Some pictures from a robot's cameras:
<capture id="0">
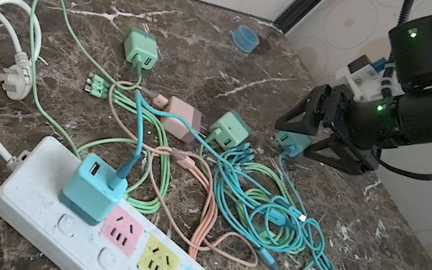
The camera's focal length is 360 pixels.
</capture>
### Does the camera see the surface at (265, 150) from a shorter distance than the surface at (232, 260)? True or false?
False

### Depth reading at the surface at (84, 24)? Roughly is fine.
47 cm

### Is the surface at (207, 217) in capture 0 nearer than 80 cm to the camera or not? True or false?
True

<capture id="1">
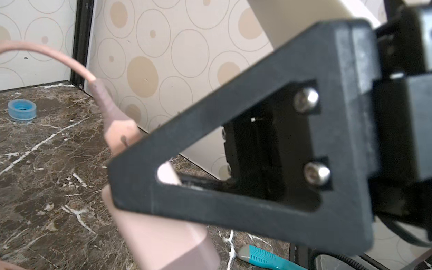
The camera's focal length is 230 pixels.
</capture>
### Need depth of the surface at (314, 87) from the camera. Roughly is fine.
7 cm

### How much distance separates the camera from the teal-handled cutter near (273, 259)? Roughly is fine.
43 cm

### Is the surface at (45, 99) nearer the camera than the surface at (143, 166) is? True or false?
False

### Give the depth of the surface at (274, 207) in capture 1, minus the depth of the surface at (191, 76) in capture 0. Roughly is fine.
-50 cm

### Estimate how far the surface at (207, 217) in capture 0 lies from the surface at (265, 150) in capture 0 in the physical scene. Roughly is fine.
20 cm

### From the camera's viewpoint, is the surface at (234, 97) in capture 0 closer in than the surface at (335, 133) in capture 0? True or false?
False

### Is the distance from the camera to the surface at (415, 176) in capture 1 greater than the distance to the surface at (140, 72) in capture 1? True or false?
False

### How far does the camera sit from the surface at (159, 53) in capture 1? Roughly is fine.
61 cm

